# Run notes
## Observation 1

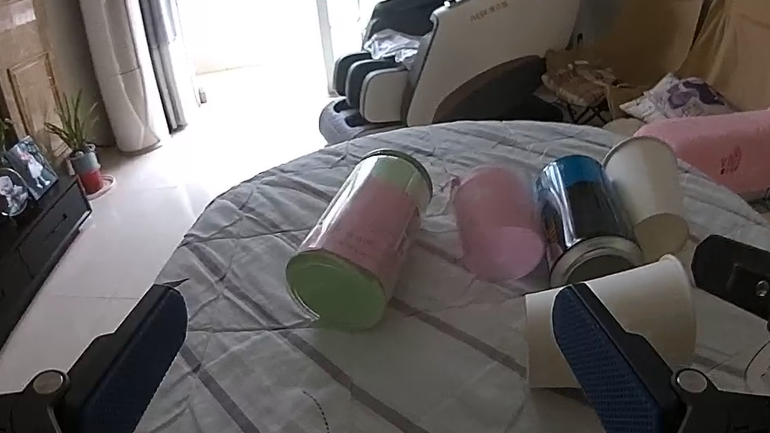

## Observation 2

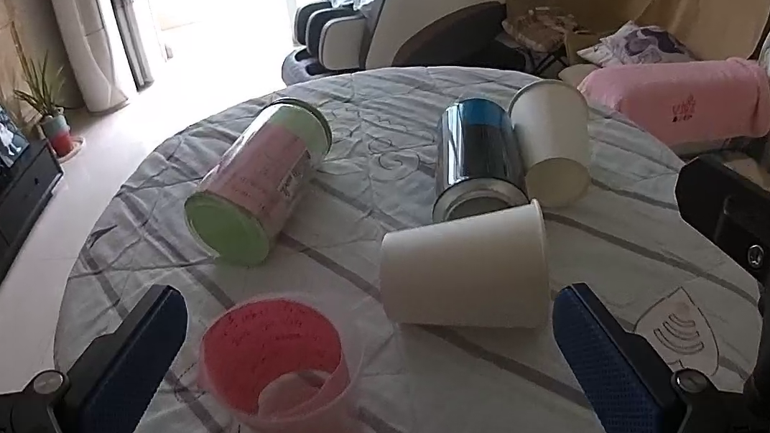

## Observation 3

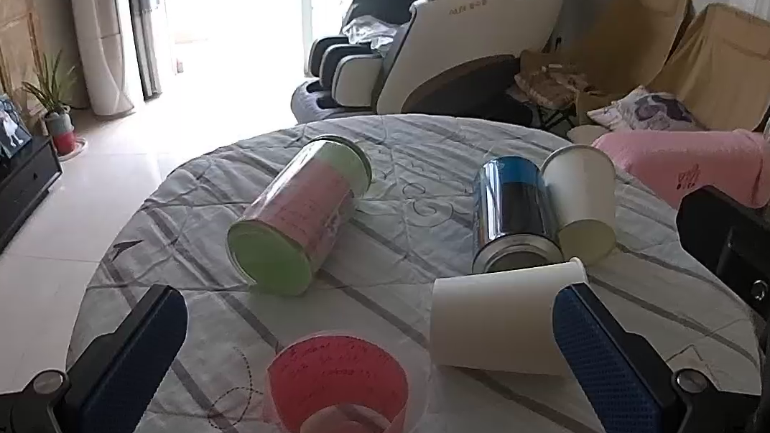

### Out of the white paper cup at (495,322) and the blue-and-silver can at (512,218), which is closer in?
the white paper cup

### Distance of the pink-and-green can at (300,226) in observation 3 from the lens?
approximately 289 millimetres

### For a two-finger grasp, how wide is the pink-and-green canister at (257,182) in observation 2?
approximately 63 millimetres

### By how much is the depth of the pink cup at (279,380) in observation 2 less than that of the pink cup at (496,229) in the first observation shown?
63 millimetres

